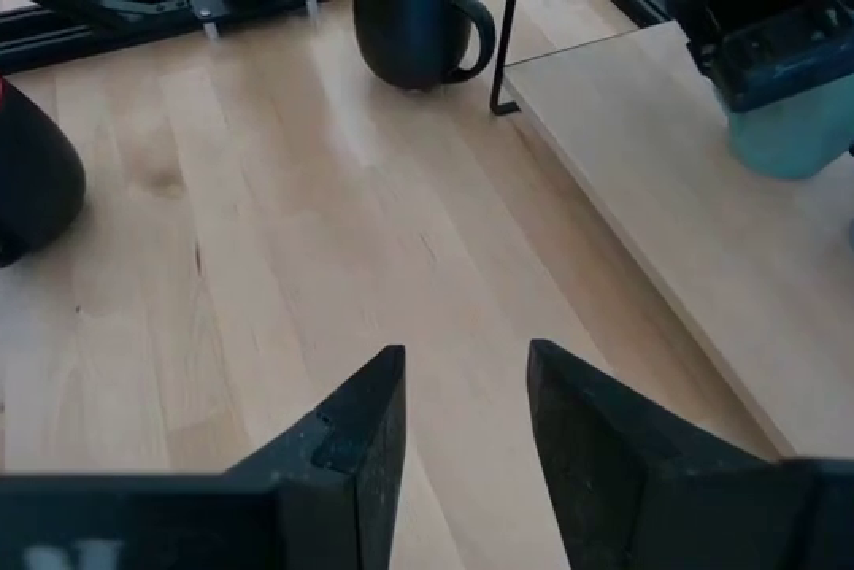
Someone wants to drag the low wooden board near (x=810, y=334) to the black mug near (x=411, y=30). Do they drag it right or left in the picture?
Left.
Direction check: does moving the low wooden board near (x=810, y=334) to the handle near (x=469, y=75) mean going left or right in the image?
Left.
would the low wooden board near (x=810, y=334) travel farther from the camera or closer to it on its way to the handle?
Farther.
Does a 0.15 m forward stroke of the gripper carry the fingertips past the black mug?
No.
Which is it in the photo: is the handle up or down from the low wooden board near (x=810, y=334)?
Up.
